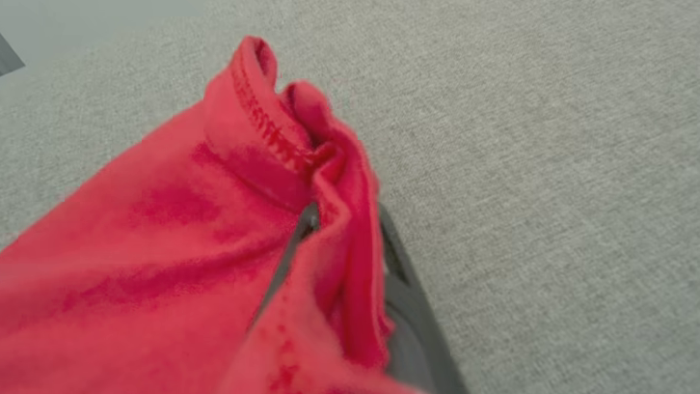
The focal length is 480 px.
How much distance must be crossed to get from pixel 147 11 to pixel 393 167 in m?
0.518

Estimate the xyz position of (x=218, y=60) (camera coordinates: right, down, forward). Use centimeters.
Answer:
(-6.7, -7.0, 24.0)

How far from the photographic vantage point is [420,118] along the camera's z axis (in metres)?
0.188

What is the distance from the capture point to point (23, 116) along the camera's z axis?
0.239m

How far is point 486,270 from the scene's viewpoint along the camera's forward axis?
14.2cm

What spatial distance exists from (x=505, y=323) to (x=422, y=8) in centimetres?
17.2

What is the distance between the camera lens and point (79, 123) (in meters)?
0.224

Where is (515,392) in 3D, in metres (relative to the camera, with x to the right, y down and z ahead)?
(0.041, 0.048, 0.121)

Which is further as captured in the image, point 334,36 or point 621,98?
point 334,36

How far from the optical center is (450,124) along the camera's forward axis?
0.601ft

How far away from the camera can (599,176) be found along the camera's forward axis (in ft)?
0.519

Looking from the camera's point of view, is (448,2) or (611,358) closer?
(611,358)

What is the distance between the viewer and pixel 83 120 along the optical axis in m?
0.224

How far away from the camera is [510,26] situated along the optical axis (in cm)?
22.1

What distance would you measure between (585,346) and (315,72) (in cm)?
15.2

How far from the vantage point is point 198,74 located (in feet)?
0.764

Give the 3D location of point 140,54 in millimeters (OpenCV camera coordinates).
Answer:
(-120, -82, 266)

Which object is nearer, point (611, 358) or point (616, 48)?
point (611, 358)

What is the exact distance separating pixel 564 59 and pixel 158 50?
21.1cm

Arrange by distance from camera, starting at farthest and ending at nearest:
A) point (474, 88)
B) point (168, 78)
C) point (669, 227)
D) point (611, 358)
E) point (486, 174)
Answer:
point (168, 78), point (474, 88), point (486, 174), point (669, 227), point (611, 358)

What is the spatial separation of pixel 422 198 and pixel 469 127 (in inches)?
1.51

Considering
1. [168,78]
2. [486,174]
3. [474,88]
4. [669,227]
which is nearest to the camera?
[669,227]
